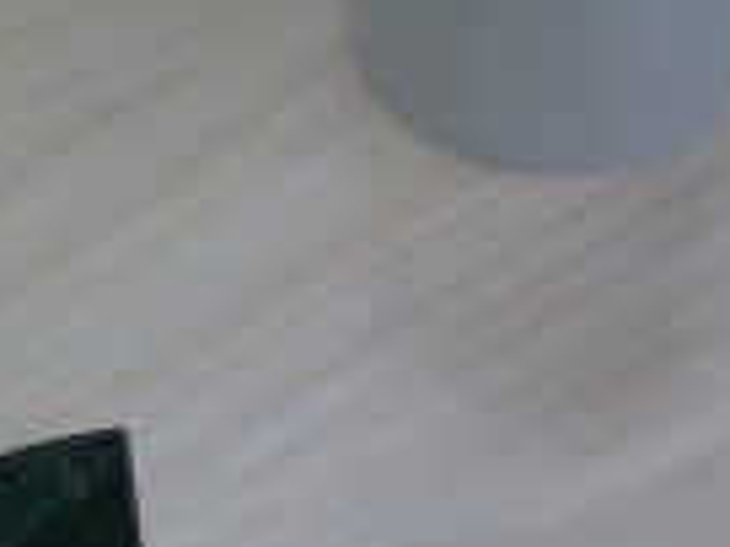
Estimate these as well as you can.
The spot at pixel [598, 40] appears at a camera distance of 198 mm.
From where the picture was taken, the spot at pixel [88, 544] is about 82 mm away.
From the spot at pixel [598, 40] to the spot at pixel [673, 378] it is 58 mm.
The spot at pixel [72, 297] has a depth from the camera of 214 mm.
